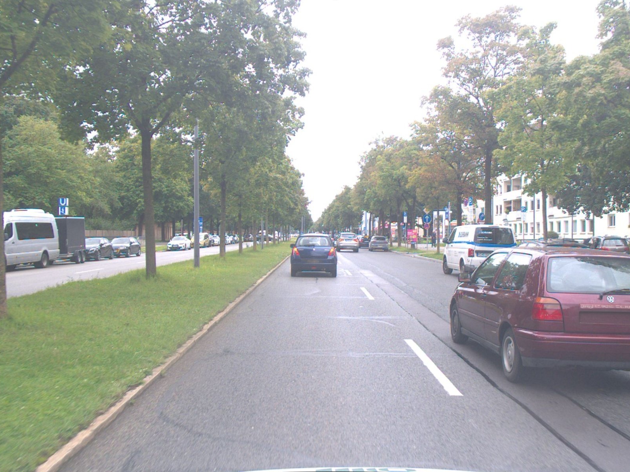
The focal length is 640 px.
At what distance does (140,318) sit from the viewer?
999cm

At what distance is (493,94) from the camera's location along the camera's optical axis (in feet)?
74.5

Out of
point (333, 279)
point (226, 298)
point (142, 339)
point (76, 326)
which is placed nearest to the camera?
point (142, 339)

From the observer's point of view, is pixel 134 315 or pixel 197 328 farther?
pixel 134 315

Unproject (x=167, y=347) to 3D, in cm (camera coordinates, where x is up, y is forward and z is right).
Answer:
(-125, 758, -175)

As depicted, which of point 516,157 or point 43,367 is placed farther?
point 516,157

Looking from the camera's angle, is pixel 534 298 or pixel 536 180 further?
pixel 536 180

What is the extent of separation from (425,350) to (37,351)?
4.76 metres

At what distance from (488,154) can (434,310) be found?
59.8 ft

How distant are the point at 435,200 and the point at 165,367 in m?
37.7

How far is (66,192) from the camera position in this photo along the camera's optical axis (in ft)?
230

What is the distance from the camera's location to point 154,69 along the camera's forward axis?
488 inches

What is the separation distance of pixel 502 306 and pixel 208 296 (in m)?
7.79

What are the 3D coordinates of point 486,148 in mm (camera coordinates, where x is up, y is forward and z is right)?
(3897, 29415, 8022)

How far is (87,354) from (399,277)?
17.3 meters

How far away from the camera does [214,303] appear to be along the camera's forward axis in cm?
1214

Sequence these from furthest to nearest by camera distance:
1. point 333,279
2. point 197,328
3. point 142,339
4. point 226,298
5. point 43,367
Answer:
point 333,279
point 226,298
point 197,328
point 142,339
point 43,367

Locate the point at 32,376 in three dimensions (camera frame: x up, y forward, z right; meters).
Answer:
(-1.23, 5.88, -2.57)

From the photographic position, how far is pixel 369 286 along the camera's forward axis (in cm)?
1915

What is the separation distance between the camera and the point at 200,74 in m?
13.5

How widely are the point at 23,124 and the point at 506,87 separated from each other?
61212mm

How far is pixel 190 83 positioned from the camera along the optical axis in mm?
14656

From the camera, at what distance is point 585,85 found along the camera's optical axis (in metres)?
14.8
